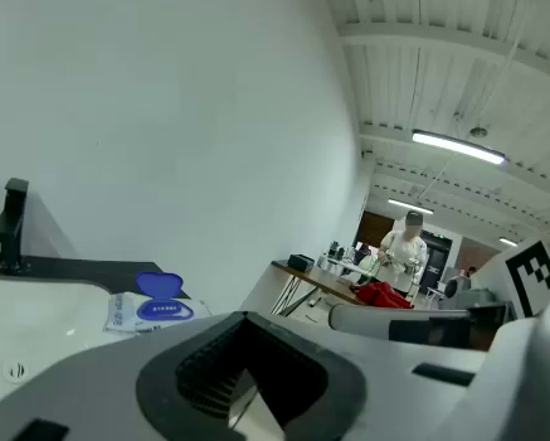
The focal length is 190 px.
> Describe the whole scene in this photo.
The view is a tilted, wide-angle look at a room with a plain pale wall and a white beamed ceiling with strip lights. A pack with a blue lid sits on a white surface at the left, and part of a grey and black device fills the bottom. In the background, a person in a cap and light clothing stands near a wooden table and something red.
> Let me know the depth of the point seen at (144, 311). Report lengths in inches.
The point seen at (144, 311) lies at roughly 10.8 inches from the camera.
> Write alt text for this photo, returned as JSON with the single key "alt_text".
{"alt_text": "Tilted wide-angle view of a white-walled room with ceiling strip lights and a person in a cap standing in the background"}
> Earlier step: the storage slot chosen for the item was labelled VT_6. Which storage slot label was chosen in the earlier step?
VT_6
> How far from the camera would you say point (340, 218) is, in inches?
From the viewpoint of this photo, point (340, 218) is 129.9 inches away.
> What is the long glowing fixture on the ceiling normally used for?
It is used to light up the room.
